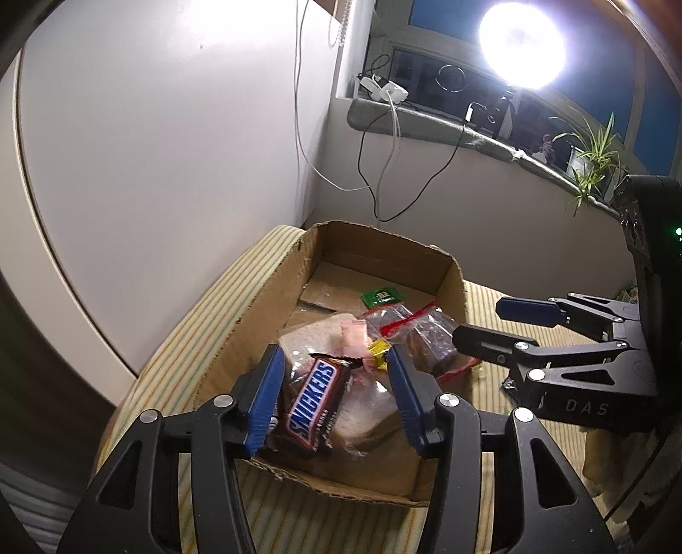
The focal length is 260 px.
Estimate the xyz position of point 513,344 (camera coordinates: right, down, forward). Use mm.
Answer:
(93, 32, 112)

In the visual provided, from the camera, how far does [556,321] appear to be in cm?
13.5

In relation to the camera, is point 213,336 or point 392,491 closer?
point 392,491

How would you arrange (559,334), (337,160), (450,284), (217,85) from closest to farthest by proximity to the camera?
1. (217,85)
2. (450,284)
3. (559,334)
4. (337,160)

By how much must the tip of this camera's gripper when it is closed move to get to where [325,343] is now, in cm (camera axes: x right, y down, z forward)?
(-0.9, 1.2, 7.3)

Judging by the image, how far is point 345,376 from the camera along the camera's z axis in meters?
0.162

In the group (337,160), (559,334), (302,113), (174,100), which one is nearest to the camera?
(174,100)

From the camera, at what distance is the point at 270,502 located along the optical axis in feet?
0.442

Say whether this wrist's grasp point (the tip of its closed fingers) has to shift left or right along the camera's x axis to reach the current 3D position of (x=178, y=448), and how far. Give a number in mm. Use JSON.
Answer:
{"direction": "left", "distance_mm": 49}

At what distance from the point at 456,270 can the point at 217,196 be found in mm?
284

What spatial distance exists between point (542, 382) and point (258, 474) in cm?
18.7

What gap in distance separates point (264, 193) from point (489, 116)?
0.641 meters

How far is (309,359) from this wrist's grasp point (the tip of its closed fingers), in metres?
0.064

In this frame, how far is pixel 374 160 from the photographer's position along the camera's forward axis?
587mm

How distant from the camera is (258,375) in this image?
0.092 metres

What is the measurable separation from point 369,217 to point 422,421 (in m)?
0.663

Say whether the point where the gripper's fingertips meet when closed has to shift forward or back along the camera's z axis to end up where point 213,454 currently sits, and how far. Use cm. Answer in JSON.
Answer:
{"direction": "back", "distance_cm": 8.0}

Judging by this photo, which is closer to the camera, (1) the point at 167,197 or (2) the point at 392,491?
(2) the point at 392,491

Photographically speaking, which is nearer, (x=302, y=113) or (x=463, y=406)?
(x=463, y=406)

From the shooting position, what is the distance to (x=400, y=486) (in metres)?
0.152

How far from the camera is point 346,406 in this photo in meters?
0.166

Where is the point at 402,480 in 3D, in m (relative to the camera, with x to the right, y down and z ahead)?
(0.051, 0.151, 0.156)

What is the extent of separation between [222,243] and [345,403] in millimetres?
254

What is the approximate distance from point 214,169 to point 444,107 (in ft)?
4.177

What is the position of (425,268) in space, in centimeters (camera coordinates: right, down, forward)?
(10.6, -1.8, 30.2)

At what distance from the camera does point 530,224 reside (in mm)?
562

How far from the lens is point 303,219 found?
647 millimetres
